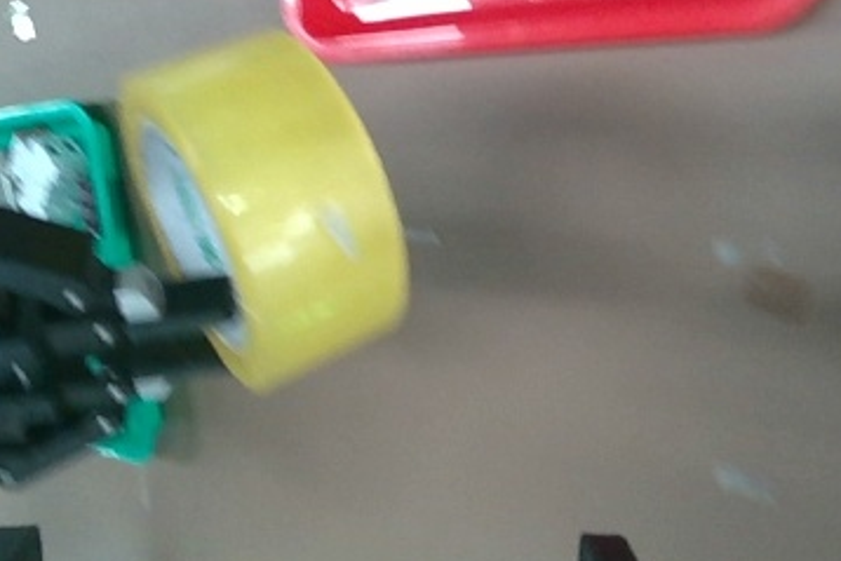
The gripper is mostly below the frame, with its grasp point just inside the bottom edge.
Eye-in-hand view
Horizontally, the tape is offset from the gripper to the left.
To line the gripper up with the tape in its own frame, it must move six centimetres up.
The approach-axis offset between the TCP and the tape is thirteen centimetres.
